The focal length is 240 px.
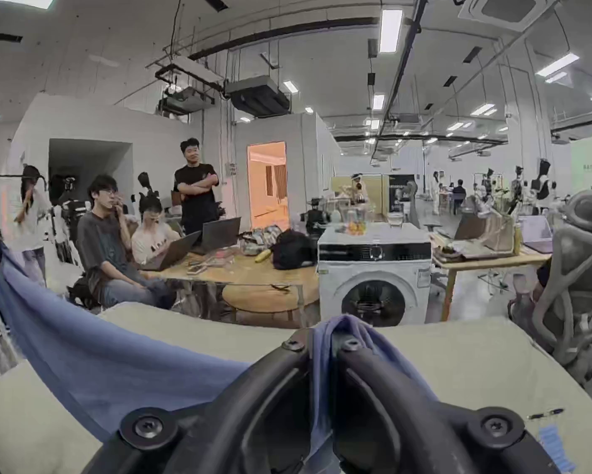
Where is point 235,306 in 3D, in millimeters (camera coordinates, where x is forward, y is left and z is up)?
(1449, 390, -442)

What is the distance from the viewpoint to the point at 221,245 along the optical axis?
1.508 m

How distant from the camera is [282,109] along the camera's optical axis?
5.571m

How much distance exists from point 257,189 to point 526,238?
6.249m

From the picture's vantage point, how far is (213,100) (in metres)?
5.338

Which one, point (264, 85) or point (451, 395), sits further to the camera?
point (264, 85)

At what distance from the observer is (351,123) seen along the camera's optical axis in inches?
298.33

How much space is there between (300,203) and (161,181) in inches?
137.72

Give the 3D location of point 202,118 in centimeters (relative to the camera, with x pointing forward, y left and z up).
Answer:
(560.6, 257.5, 312.7)

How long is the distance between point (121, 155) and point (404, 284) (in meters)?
5.559

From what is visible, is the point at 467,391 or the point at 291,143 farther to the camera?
the point at 291,143

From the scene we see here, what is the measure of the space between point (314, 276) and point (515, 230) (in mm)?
1134

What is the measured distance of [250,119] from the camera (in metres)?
6.051

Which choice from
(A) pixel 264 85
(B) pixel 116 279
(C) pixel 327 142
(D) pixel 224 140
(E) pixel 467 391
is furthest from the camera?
(C) pixel 327 142

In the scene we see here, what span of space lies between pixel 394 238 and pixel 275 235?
729 millimetres

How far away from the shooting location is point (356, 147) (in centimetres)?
767.1

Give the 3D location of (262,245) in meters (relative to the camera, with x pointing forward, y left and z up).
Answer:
(1.403, 0.201, -0.049)

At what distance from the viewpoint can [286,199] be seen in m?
6.363

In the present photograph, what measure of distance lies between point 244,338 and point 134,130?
5168mm

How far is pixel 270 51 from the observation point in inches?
210.95

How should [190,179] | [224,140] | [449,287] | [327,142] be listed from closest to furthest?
[449,287]
[190,179]
[224,140]
[327,142]

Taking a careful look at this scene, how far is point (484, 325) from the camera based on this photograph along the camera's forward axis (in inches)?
28.28

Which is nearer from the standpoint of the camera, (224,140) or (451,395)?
(451,395)
